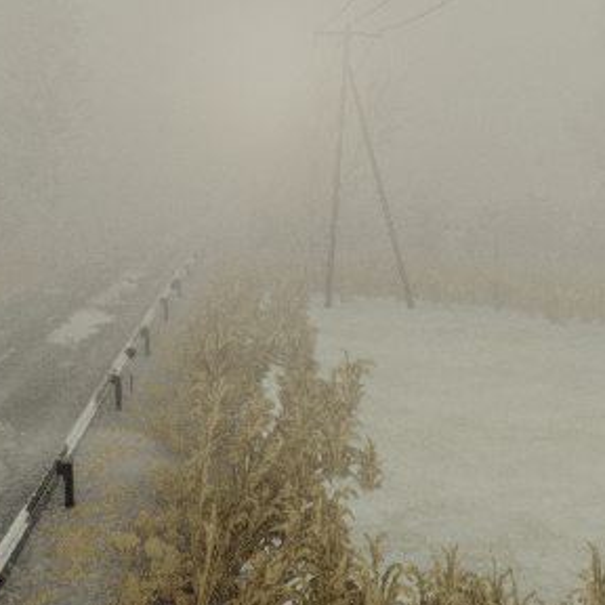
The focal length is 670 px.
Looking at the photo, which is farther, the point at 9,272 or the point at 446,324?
the point at 9,272

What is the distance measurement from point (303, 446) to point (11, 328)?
50.5 ft

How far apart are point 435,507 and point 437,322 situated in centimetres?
1582

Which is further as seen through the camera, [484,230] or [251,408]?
[484,230]

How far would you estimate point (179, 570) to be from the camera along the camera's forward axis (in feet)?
32.5

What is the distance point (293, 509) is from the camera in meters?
10.3

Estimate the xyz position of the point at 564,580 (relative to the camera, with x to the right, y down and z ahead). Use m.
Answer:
(4.16, 4.50, 12.17)

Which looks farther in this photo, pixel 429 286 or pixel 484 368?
pixel 429 286

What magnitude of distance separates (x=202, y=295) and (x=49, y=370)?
44.4 ft

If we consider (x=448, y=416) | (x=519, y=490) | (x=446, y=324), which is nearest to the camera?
(x=519, y=490)

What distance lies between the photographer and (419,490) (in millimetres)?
15053

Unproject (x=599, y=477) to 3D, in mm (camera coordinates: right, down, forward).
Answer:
(6322, 3752, 16152)

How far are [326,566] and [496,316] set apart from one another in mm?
22656

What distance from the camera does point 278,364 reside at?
21.7 m

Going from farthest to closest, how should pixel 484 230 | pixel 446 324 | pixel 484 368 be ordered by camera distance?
pixel 484 230 > pixel 446 324 > pixel 484 368

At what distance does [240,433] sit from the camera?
1479 centimetres

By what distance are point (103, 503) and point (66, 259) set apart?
33.6 metres

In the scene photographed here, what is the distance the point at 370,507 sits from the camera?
1419cm

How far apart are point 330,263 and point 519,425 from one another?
13.6 meters

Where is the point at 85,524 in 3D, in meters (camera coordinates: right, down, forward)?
(-3.87, 3.88, 11.71)
